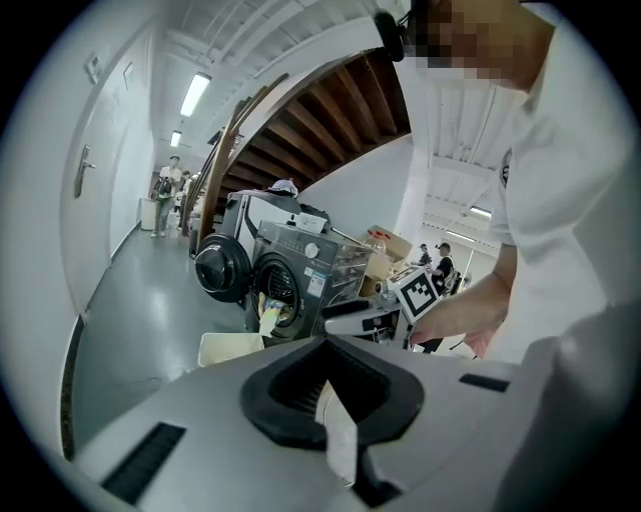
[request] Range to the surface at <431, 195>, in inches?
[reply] 124.7 inches
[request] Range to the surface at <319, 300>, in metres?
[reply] 0.655 metres
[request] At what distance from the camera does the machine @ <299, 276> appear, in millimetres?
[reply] 705 millimetres
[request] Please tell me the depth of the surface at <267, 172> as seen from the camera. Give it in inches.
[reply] 75.0 inches
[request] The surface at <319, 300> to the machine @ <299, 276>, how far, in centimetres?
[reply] 14.8 centimetres
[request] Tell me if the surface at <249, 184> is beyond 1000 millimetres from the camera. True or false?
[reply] True
